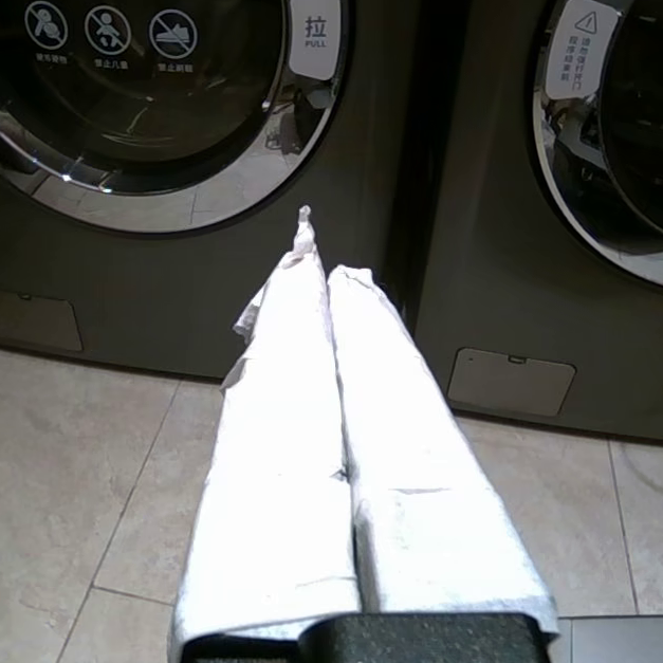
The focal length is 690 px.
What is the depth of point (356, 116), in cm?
80.0
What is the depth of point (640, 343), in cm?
90.4
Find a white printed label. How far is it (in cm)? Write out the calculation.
Pixel: (583, 34)
Edge pixels: (550, 42), (604, 58)
Size in the image = sqrt((604 - 550)^2 + (58 - 42)^2) = 56 px
True size: about 5.7 cm
Depth = focal length * true size / size in the image = 690 * 5.7 / 56 = 70.2 cm
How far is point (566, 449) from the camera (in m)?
1.023
